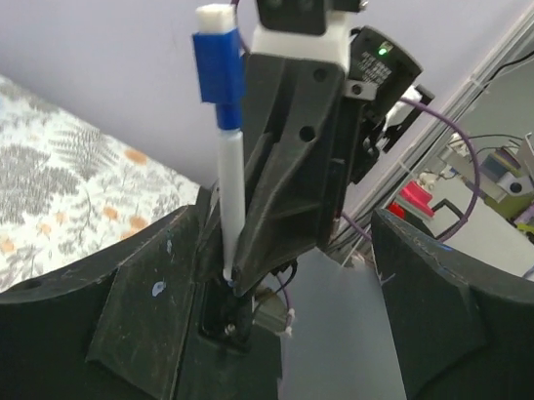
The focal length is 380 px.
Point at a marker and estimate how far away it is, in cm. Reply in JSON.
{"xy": [215, 41], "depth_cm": 11.7}
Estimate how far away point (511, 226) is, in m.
2.500
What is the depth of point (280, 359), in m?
0.476
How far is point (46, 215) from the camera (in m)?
0.433
